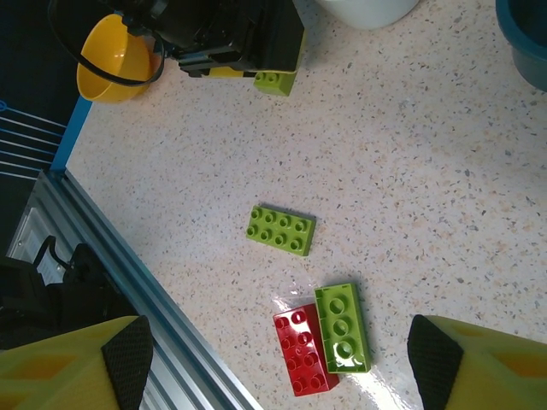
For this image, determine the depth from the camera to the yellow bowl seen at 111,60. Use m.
0.454 m
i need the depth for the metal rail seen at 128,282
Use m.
0.420 m
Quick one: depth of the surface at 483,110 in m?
0.231 m
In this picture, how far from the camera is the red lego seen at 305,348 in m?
0.259 m
